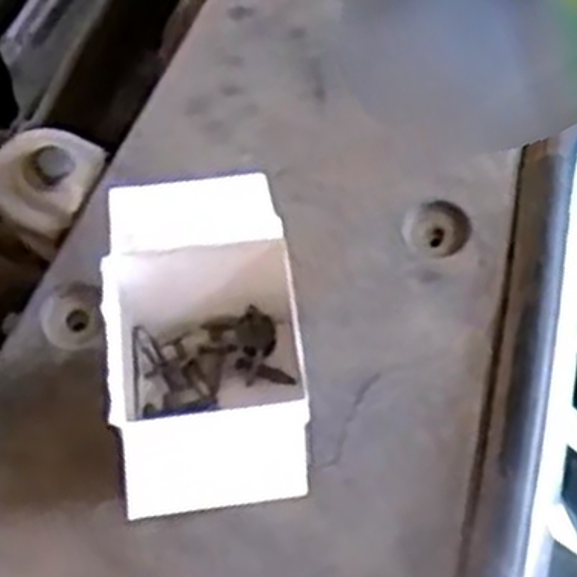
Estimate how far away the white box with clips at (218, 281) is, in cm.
47.2
